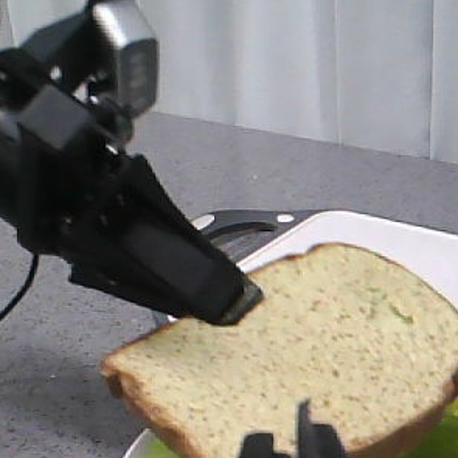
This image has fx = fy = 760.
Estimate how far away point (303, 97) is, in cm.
90.4
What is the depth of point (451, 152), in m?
0.824
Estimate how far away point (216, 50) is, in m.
0.952
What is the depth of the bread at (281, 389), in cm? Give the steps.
Actual size ≈ 14.5 cm
Opposite edges: (175, 450), (443, 297)
Size in pixels = √((443 − 175)² + (450 − 297)²) = 309 px
Depth = focal length × actual size / size in pixels = 760 × 14.5 / 309 = 35.7 cm
